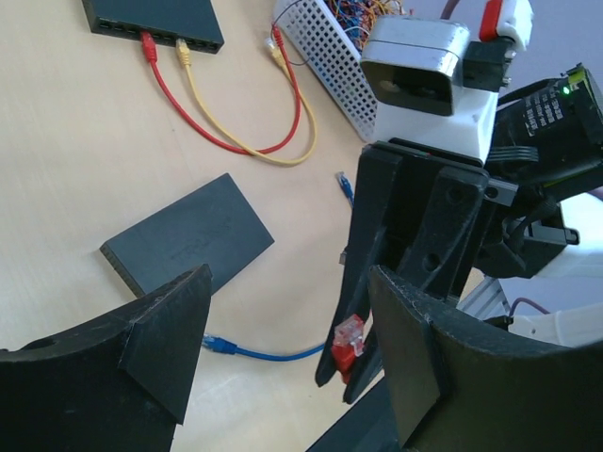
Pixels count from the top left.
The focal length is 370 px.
Q: If you measured from the camera, would the surface at 464,358 or the surface at 161,52 be closer?
A: the surface at 464,358
Q: farther from camera: the surface at 470,347 than the surface at 187,337?
A: no
Q: How far do you reckon the surface at 131,222 is from the surface at 305,61?
A: about 41.7 centimetres
Q: Find the distance between the surface at 9,332 and the camera.
A: about 28.0 centimetres
Q: I want to know how far the surface at 131,222 is from the camera.
A: about 36.3 centimetres
Q: How far off is the surface at 305,61 from whoever took this picture?
A: about 62.1 centimetres
